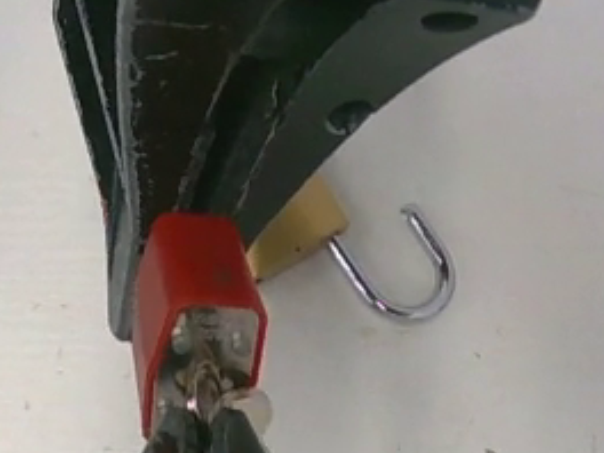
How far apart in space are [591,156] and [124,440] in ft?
0.670

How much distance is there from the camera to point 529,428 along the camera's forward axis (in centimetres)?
31.4

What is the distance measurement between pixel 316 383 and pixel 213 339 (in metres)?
0.169

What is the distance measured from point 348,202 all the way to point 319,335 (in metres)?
0.052

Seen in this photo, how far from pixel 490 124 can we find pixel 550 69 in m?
0.035

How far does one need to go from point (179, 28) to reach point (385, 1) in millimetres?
29

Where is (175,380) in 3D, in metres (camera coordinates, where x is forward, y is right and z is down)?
(0.152, -0.022, 0.027)

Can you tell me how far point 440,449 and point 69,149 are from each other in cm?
17.4

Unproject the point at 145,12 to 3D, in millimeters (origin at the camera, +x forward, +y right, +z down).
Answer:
(125, -22, -29)

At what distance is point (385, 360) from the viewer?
318 mm

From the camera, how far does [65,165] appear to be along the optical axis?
1.090ft

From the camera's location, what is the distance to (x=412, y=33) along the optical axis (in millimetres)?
132

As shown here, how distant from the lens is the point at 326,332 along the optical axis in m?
0.319

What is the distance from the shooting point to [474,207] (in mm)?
342

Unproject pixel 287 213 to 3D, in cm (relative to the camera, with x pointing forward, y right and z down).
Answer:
(31.8, -0.6, -0.4)

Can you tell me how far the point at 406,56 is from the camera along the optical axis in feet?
0.456

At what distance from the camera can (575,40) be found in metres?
0.370

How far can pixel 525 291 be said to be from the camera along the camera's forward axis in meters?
0.332
